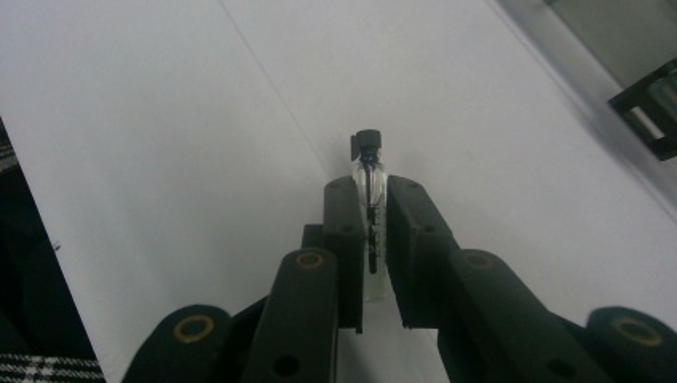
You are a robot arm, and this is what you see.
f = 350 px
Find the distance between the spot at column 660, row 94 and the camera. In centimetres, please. 10.5 centimetres
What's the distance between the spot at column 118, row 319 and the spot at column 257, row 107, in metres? 0.097 metres
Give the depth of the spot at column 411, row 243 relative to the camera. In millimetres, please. 75 millimetres
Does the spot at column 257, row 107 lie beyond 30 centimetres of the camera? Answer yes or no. No
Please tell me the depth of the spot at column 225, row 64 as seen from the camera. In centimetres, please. 14.6 centimetres
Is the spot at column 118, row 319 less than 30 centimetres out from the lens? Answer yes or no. Yes
